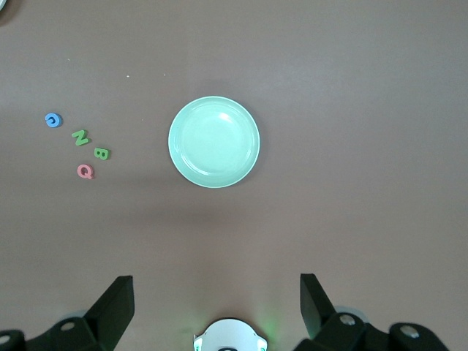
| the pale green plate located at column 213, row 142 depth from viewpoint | 63.3 cm |
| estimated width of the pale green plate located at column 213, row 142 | 19.8 cm |
